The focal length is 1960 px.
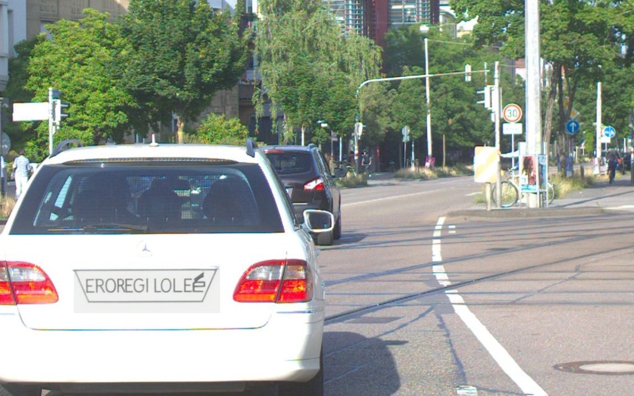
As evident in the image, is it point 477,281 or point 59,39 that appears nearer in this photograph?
point 477,281

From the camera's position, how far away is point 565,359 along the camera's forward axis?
13592mm

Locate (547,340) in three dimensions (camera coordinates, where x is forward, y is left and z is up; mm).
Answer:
(14771, -1728, -1059)

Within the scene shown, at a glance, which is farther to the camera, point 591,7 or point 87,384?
point 591,7

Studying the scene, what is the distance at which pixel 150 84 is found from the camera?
6599 cm

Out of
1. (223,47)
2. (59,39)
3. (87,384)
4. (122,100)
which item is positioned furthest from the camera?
(59,39)

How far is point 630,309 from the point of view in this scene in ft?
58.2

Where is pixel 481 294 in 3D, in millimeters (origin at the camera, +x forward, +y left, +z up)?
(19763, -1653, -962)

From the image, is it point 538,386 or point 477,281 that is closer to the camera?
point 538,386

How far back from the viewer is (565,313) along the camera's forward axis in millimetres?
17271

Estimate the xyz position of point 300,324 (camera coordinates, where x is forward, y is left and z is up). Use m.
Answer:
(9.22, 0.08, -0.59)

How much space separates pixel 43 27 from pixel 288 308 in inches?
2786

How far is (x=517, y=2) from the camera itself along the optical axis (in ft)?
230

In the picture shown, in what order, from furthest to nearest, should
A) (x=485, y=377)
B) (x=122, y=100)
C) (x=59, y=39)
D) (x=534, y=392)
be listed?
1. (x=59, y=39)
2. (x=122, y=100)
3. (x=485, y=377)
4. (x=534, y=392)

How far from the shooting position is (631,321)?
16141 millimetres

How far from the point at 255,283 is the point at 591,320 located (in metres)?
7.60

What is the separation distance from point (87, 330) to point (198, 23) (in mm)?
56623

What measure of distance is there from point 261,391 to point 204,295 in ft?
1.71

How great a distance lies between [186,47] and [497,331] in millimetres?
49804

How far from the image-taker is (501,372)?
12.9 m

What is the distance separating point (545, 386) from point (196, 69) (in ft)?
175

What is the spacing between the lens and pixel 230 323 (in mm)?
9154

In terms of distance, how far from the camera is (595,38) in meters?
68.6
